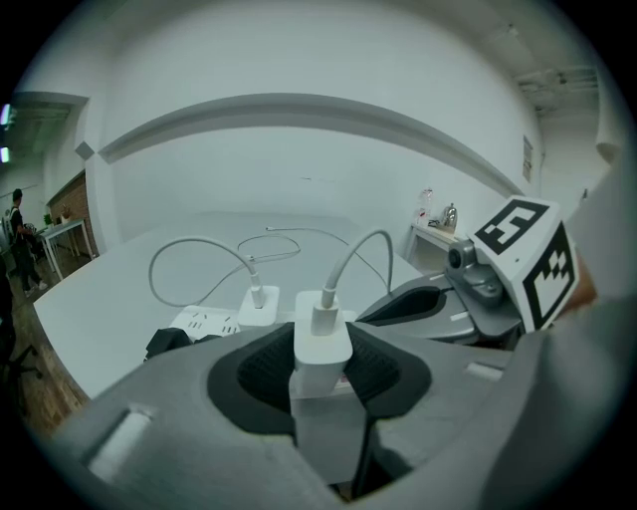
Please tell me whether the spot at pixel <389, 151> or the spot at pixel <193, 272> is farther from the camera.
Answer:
spot at pixel <389, 151>
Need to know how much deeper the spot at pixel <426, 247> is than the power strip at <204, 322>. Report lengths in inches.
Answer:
38.3
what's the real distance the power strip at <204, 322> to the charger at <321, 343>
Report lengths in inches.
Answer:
5.5
